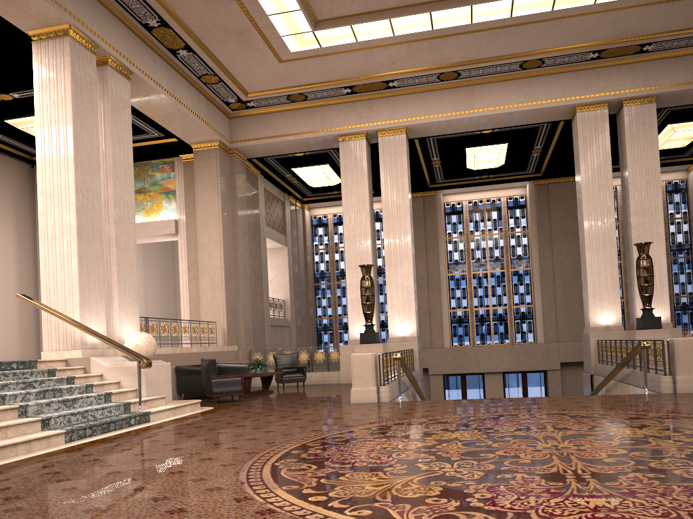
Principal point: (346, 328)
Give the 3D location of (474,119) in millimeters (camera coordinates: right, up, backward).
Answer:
(3152, 5134, -14654)

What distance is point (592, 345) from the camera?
44.9ft

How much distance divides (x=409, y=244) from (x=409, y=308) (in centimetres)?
159

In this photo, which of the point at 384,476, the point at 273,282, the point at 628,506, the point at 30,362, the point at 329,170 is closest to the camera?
the point at 628,506

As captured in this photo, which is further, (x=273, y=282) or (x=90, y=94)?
(x=273, y=282)

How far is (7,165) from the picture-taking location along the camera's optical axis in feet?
51.6

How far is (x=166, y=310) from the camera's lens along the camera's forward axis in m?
23.4

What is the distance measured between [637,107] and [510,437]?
37.7 feet

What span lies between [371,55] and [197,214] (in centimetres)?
582

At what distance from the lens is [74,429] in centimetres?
684

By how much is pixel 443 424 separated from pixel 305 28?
8.92m

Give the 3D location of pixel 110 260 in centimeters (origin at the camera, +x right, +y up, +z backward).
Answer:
(-419, 120, -1059)

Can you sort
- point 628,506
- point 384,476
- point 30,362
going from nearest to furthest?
point 628,506 < point 384,476 < point 30,362

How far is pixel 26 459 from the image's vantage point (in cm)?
573

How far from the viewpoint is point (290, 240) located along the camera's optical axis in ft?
68.8

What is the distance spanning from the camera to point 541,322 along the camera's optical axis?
2067 cm

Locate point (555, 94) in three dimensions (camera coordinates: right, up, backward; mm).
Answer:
(4942, 5519, -14067)

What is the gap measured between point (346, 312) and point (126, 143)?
12.7 metres

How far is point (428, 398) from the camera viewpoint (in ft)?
71.1

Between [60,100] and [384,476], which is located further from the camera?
[60,100]

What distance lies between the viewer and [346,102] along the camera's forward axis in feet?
49.6

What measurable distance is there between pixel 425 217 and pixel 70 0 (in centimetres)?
1408

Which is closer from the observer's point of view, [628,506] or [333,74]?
[628,506]
